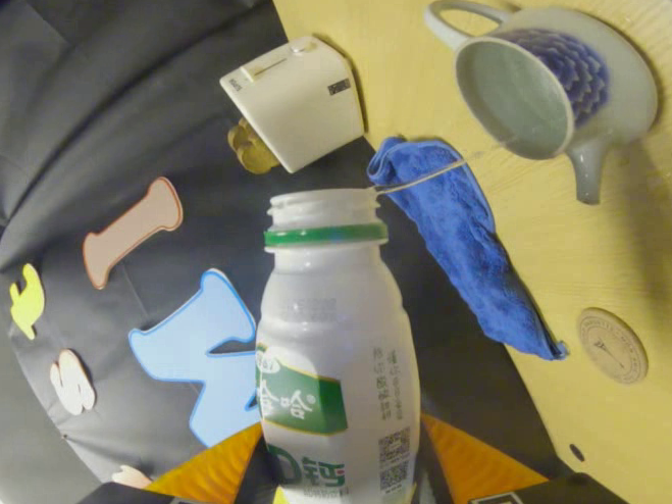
Prompt: Which is further off, pixel (169, 246) or pixel (596, 282)?
Response: Pixel (169, 246).

Prompt: Does the camera see pixel (135, 433) from a shorter distance than pixel (277, 474)? Yes or no?
Response: No.

Prompt: Which is closer to the camera if you compare pixel (600, 246) and pixel (455, 492)?
Response: Pixel (455, 492).

Prompt: For this image, determine the depth of pixel (237, 345). Round it.
Response: 57 centimetres.

